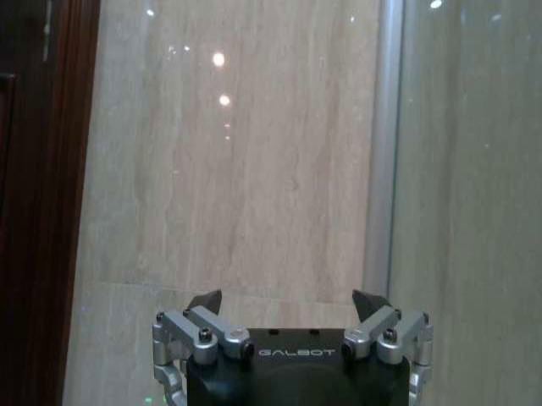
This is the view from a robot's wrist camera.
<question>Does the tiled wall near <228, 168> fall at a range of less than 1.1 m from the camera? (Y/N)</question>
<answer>Y.</answer>
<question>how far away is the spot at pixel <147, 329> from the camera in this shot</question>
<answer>~0.470 m.</answer>
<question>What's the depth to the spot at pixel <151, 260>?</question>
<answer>~0.475 m.</answer>
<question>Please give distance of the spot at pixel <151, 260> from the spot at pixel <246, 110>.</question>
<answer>~0.265 m.</answer>
